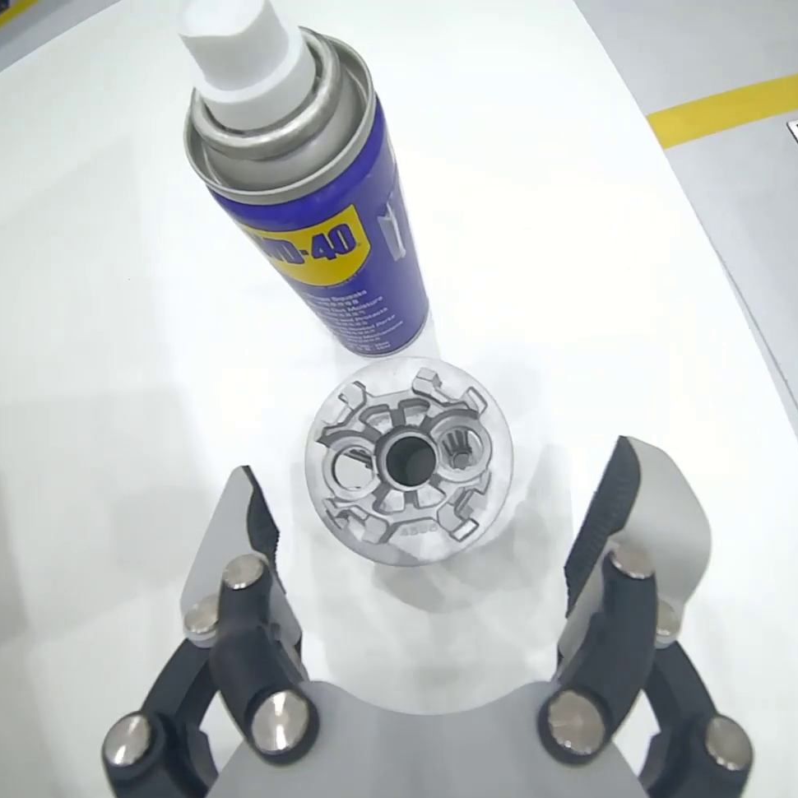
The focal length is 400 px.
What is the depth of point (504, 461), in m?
0.111
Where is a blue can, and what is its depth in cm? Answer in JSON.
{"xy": [314, 185], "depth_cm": 8.2}
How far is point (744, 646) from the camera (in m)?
0.148
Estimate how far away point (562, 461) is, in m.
0.162
